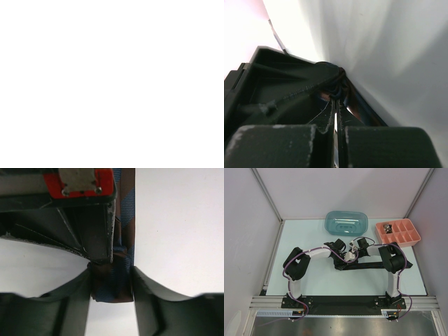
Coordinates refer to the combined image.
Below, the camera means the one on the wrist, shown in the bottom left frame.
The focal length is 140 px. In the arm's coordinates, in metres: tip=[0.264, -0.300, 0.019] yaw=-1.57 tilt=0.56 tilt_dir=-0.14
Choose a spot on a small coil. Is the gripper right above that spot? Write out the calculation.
Small coil: at (112, 285)
Going straight down, the gripper lands at: (111, 269)
Offset right in the picture ~ 0.000 m
Offset up in the picture ~ -0.007 m
Picture right, in the arm's axes = (cos(yaw), sin(yaw)) = (cos(-1.57), sin(-1.57)) = (0.001, -1.000)
Picture up, in the arm's axes = (-sin(yaw), cos(yaw)) = (1.000, 0.001)
Move = offset right * picture right + offset up * picture up = 0.000 * (0.001, -1.000) + (-0.007) * (1.000, 0.001) = (-0.007, 0.000) m
New position = tip + move = (0.264, -0.300) + (-0.007, 0.000) = (0.257, -0.300) m
Length of the move = sqrt((-0.007)**2 + 0.000**2) = 0.007 m
Lined up (within 0.02 m)? 0.007 < 0.02, so yes
